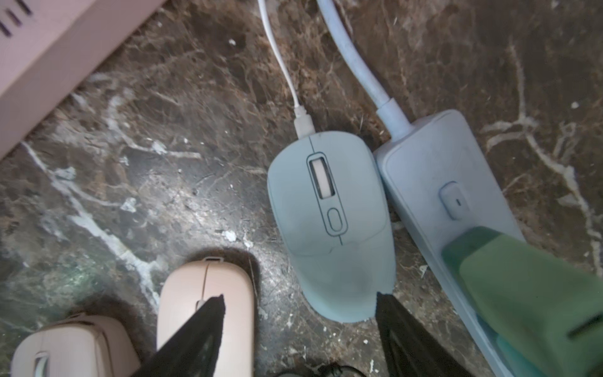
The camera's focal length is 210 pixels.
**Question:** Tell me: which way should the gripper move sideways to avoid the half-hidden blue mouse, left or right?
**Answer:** left

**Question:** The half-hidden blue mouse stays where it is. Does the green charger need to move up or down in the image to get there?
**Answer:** up

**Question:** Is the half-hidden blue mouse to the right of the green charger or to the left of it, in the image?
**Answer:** left

